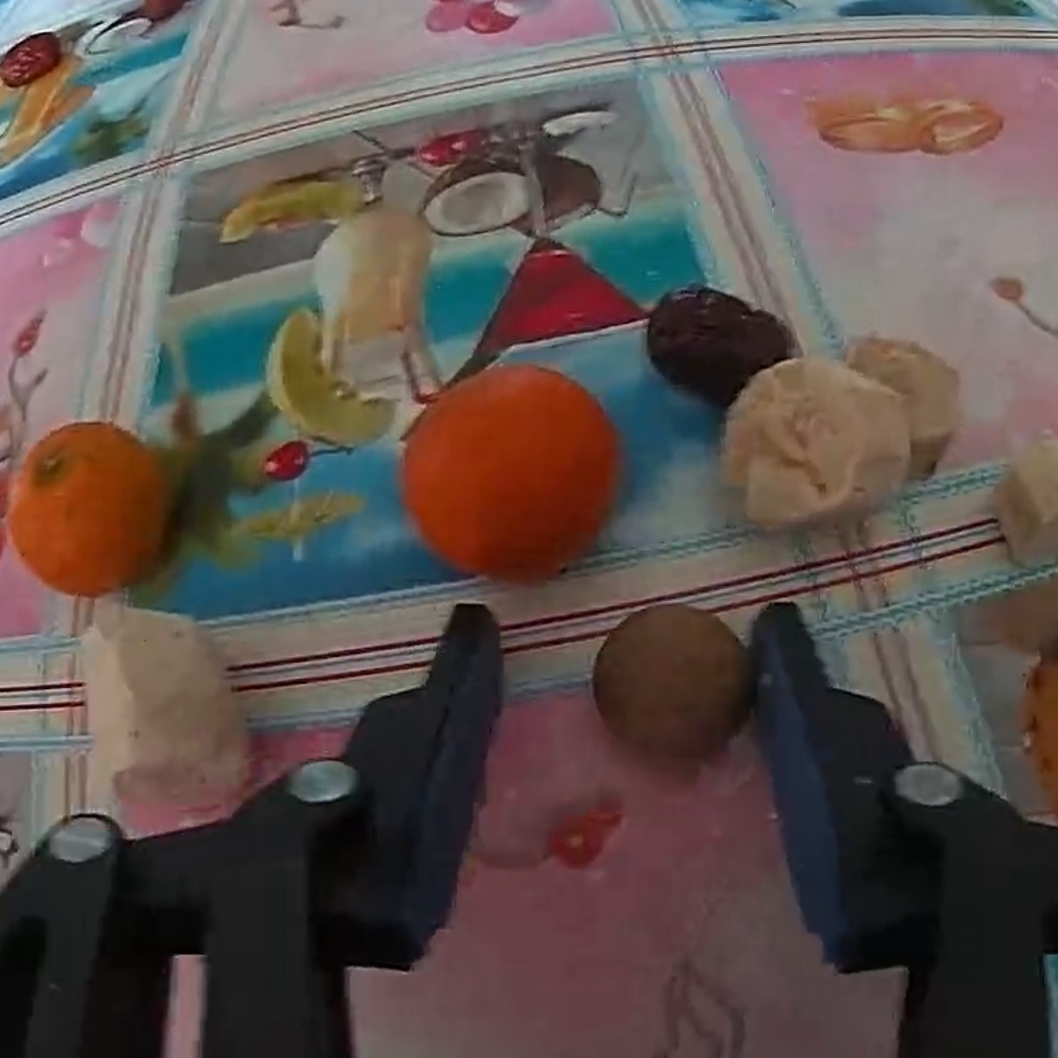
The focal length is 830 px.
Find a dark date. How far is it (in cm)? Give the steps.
Location: (715, 342)
Edge pixels: (662, 377), (755, 307)
Size in pixels = sqrt((755 - 662)**2 + (377 - 307)**2) = 116 px
Real size ~ 2.0 cm
Distance = focal length * real size / size in pixels = 830 * 2.0 / 116 = 14.3 cm
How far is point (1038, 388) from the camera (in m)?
0.148
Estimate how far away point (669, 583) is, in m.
0.131
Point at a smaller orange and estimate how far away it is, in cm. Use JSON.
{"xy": [87, 506], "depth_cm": 11.8}
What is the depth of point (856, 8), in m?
0.222
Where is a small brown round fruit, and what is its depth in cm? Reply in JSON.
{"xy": [672, 699], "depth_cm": 10.6}
